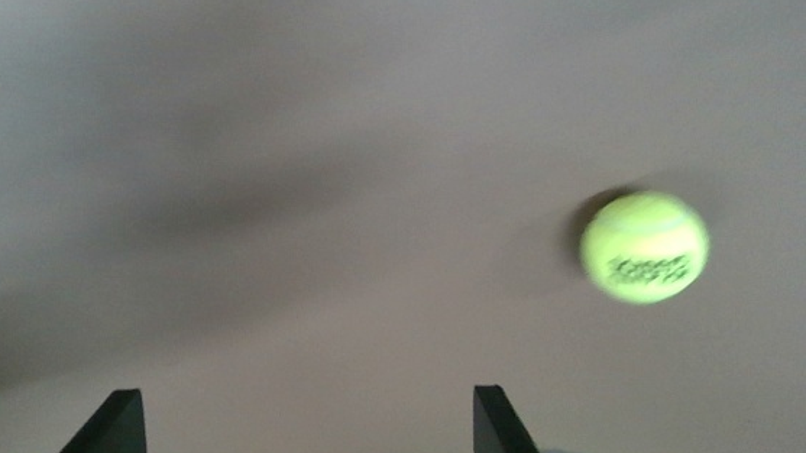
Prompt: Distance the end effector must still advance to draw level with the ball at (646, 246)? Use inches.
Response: 6.9 in more.

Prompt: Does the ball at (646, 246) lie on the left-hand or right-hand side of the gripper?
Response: I'd say right.

